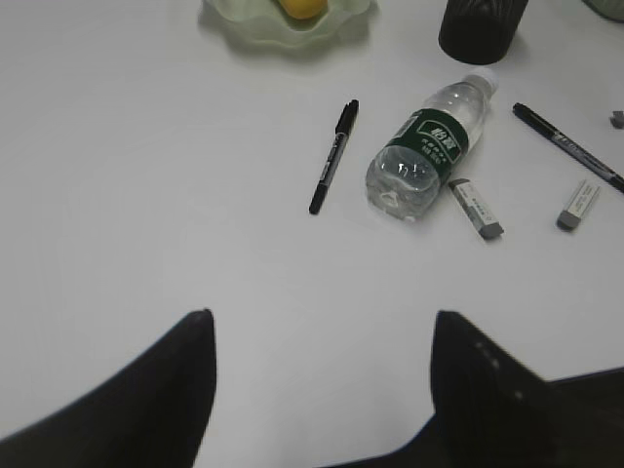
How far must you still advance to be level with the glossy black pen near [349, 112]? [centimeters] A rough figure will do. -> About 37 cm.
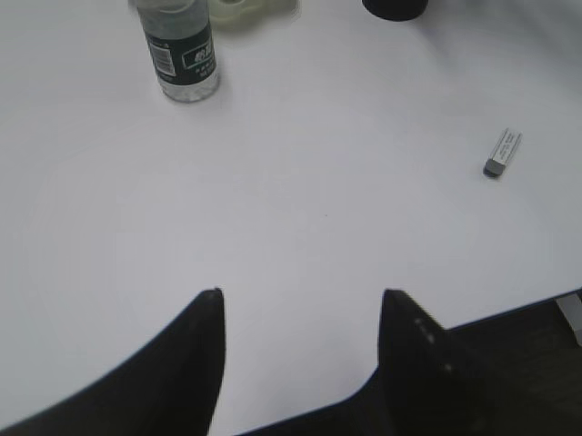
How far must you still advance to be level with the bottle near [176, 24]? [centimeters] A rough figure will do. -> About 29 cm.
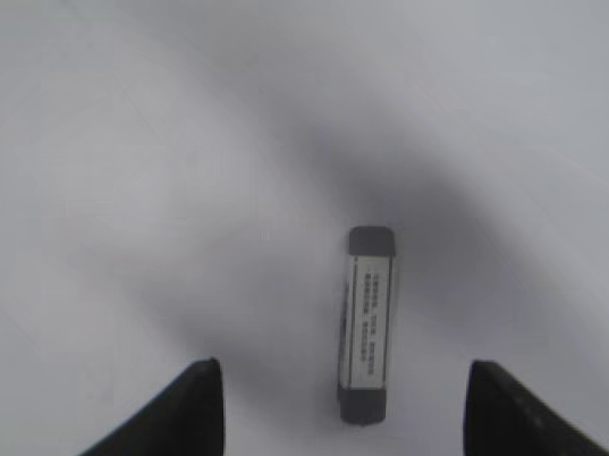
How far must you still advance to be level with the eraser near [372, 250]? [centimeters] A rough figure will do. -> About 7 cm.
